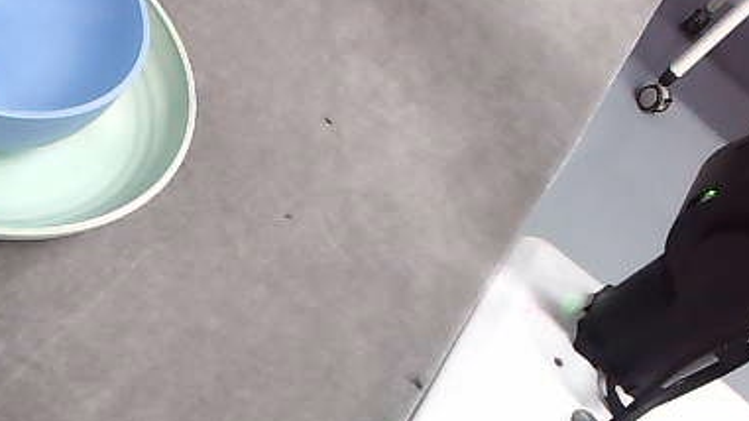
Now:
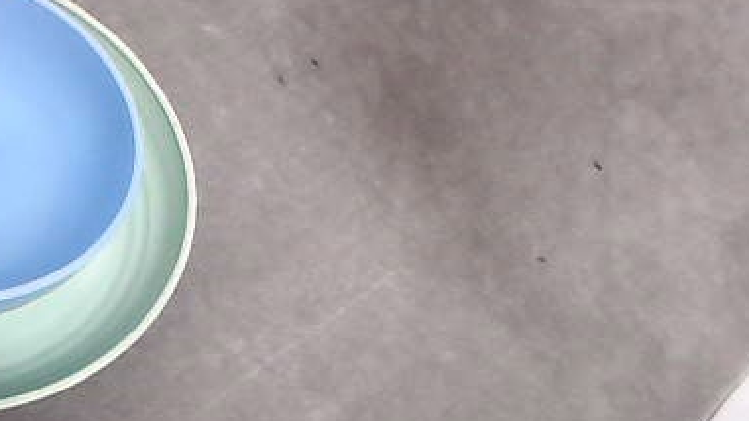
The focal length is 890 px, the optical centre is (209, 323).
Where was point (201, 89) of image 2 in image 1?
out of view
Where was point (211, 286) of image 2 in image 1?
out of view
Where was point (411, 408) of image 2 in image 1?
[184, 379]
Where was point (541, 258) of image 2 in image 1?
[288, 215]
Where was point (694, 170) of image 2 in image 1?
[416, 112]
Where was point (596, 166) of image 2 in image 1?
[327, 121]
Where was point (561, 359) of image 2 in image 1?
[318, 307]
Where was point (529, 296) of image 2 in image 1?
[282, 252]
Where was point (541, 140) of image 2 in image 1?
[274, 102]
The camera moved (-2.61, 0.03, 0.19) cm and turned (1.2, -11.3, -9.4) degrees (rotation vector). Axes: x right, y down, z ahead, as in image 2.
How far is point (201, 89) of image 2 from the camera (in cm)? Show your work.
In image 1: out of view, so can't triangulate
Depth by eye: about 41.4 cm
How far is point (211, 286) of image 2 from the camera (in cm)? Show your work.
In image 1: out of view, so can't triangulate
Depth by eye: about 37.6 cm
